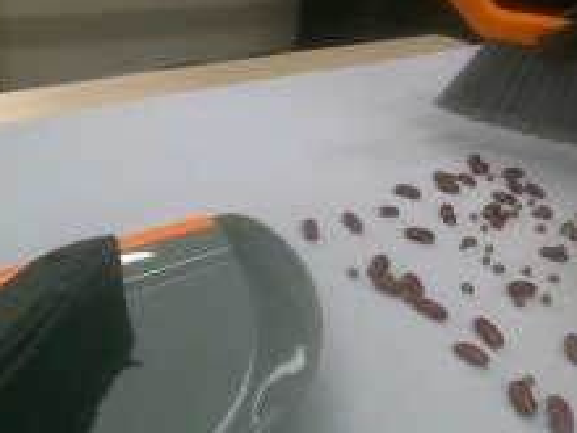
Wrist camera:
Question: Which object lies further away from the lens, the point at (499, 250) or the point at (447, 137)?
Answer: the point at (447, 137)

Question: Could you estimate how far the point at (538, 276) is from the camera?
Answer: approximately 28.5 centimeters

Question: So how far away from us is the point at (420, 87) in this picture?
Answer: approximately 50.1 centimeters

Question: What's the camera's distance to the point at (439, 166)?
Answer: approximately 37.8 centimeters

